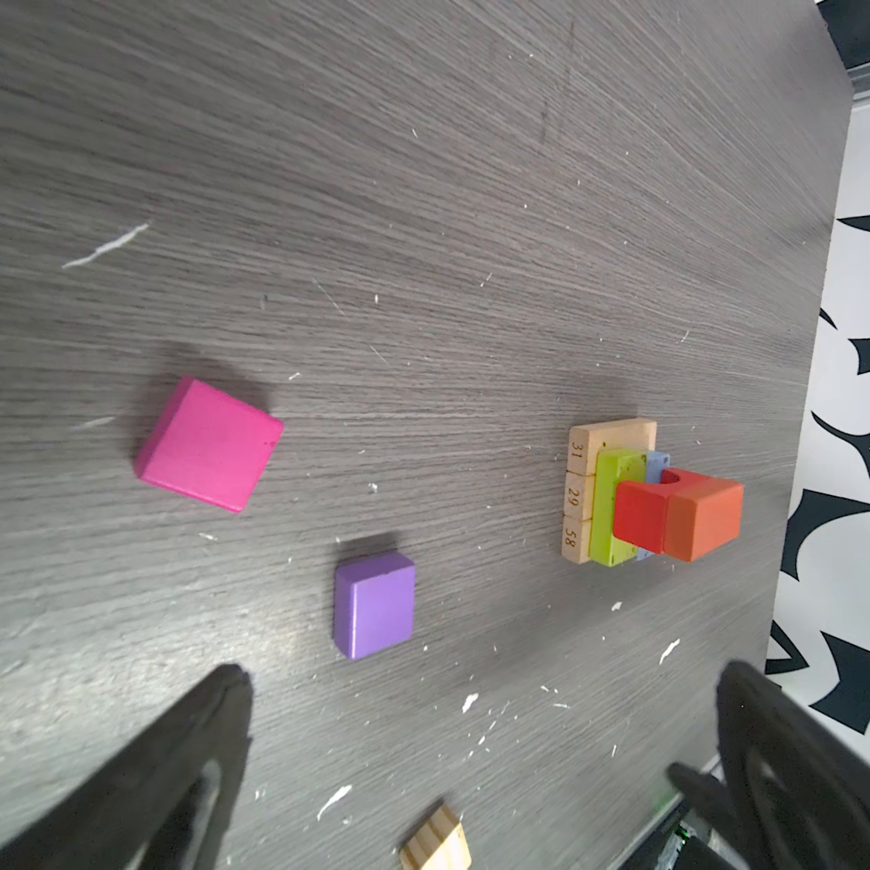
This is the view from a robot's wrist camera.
**keeping the gripper still, which horizontal direction in the frame should the orange block at (705, 519) go to line up with it?**
left

**Which way across the photo must the magenta cube at (209, 444) be dragged so that it reaches the purple cube at (374, 604)? Answer right or left.**
right

**Judging by depth from the camera, is the magenta cube at (209, 444) closer or farther than the orange block at (705, 519)?**
closer

**In this image, which way should the gripper move vertically to get closer to the magenta cube at (209, 444)? Answer up or down.**
up

